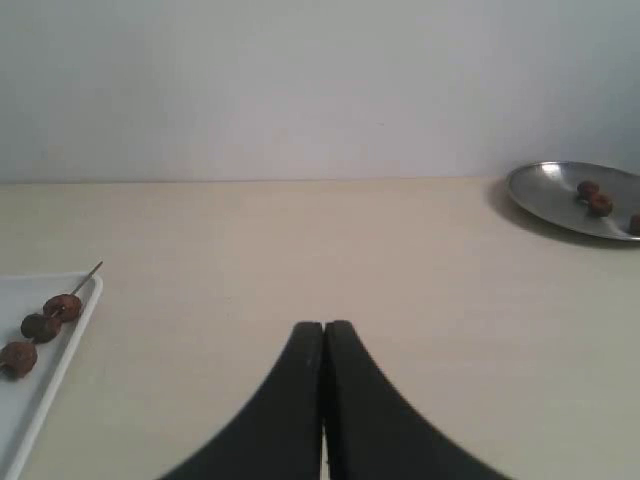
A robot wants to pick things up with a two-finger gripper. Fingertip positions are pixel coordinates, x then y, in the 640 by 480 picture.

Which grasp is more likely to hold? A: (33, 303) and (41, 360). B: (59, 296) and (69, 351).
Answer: B

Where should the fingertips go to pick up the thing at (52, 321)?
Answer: [[15, 326], [81, 330]]

